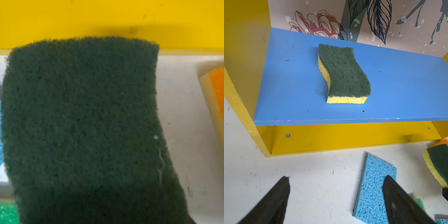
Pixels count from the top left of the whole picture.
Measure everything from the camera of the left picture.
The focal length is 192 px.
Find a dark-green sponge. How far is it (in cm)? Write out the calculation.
Location: (86, 125)
Edges: (10, 181), (169, 154)
Span in the image = √((169 - 10)² + (181 - 154)²) = 161 px
Real span ≈ 6.2 cm
Distance from the camera = focal length · real span / span in the image = 192 · 6.2 / 161 = 7.4 cm
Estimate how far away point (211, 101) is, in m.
0.155
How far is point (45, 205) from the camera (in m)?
0.071
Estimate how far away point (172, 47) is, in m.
0.163
